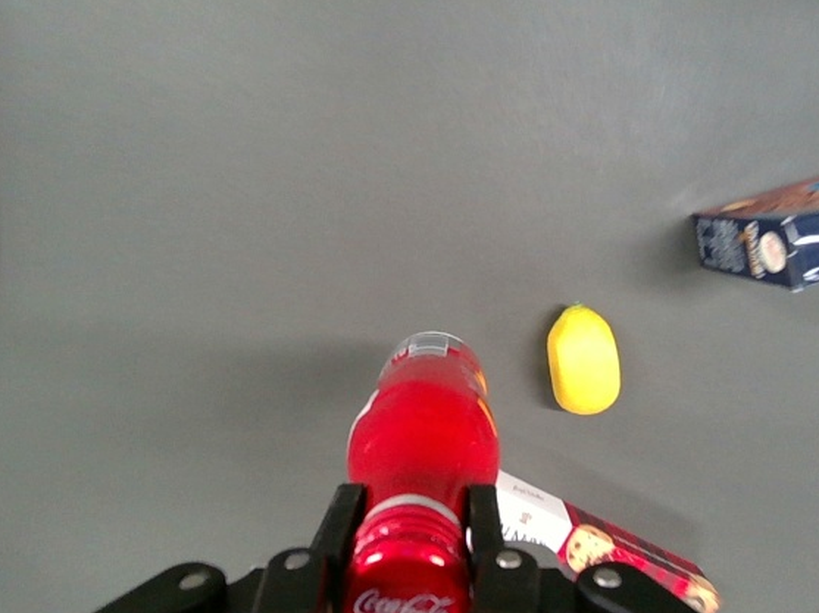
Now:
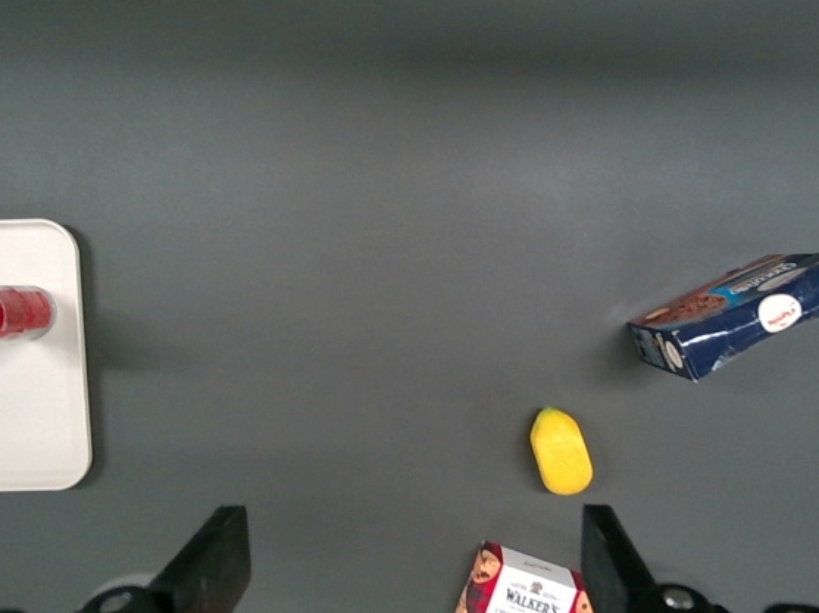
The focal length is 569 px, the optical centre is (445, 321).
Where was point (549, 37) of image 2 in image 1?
out of view
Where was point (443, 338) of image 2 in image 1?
[458, 198]
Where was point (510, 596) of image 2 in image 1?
hidden
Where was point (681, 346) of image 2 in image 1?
[791, 241]
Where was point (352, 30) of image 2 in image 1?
out of view
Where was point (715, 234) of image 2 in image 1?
out of view
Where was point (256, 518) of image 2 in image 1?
[189, 392]
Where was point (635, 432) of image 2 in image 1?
[673, 352]
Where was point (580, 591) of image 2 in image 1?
[575, 527]
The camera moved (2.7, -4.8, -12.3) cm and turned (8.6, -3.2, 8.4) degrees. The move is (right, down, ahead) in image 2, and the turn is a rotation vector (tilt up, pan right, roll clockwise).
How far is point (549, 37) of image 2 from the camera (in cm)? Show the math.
Same point in image 1: out of view, so can't triangulate
Estimated depth ≈ 53.9 cm
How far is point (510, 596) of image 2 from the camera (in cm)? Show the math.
Same point in image 1: hidden, so can't triangulate
Estimated depth ≈ 53.1 cm
